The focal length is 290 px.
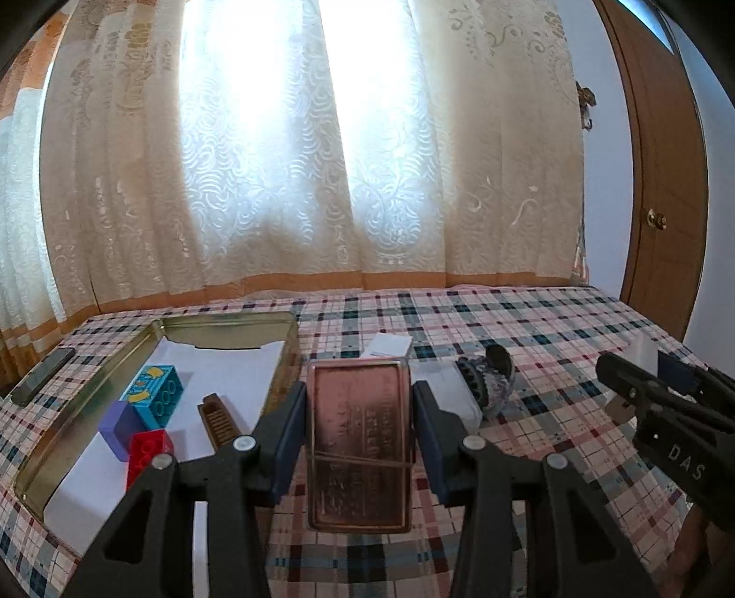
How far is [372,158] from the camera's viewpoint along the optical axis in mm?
402

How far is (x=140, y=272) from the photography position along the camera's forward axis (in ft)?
1.401

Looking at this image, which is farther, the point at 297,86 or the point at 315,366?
the point at 297,86

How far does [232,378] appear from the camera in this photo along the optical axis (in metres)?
0.261

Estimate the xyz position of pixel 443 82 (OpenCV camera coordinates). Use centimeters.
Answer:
(12.7, -35.9, 36.3)

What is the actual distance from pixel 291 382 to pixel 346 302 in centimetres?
22.8

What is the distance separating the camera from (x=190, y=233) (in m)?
0.409

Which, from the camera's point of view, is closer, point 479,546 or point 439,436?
point 479,546

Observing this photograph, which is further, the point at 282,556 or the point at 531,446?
the point at 531,446

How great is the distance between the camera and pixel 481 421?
21.0cm

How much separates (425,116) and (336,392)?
42.2cm

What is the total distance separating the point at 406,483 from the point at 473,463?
0.113ft

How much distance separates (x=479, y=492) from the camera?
0.055m

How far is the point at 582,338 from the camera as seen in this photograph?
0.321 meters

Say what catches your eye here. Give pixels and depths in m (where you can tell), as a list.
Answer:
- open gold tin box [226, 321]: 0.311 m
- plaid bedspread [531, 323]: 0.367 m
- red studded brick [147, 455]
- dark flat phone [41, 376]
- smooth purple block [119, 423]
- blue studded plastic brick [157, 389]: 0.191 m

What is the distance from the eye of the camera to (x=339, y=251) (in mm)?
461

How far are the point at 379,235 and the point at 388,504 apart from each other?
0.412 m

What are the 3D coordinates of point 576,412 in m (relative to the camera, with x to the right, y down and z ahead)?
(0.197, 0.102, 0.200)
